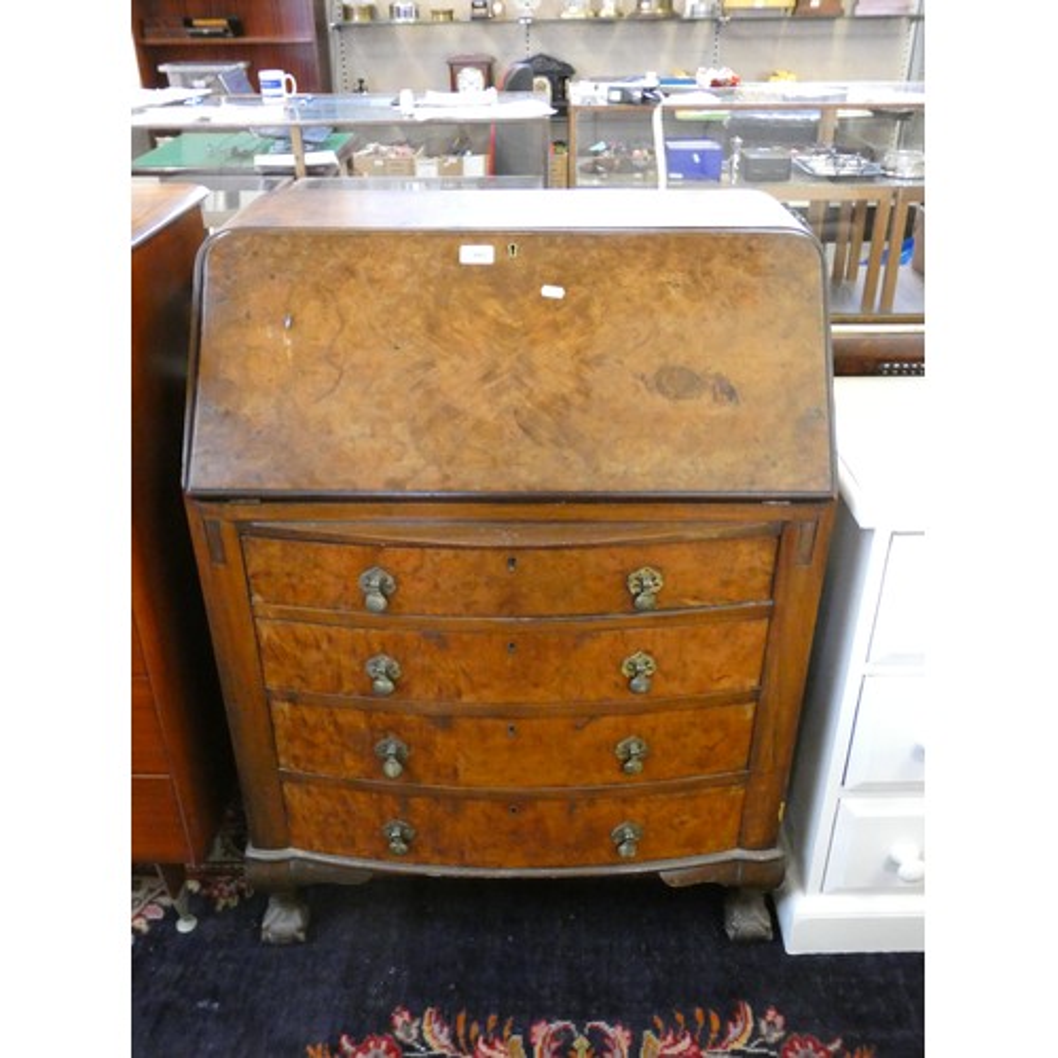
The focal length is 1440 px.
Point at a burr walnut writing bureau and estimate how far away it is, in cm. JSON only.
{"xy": [508, 530], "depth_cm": 176.4}
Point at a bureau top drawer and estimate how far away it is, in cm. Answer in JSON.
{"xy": [511, 570], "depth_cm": 178.9}
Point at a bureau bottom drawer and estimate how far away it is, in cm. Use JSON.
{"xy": [513, 828], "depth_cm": 200.7}
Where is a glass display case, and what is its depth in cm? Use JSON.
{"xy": [352, 136], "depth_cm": 343.5}
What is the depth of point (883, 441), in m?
1.906
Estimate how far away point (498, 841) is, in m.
2.018
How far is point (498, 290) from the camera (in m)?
1.761
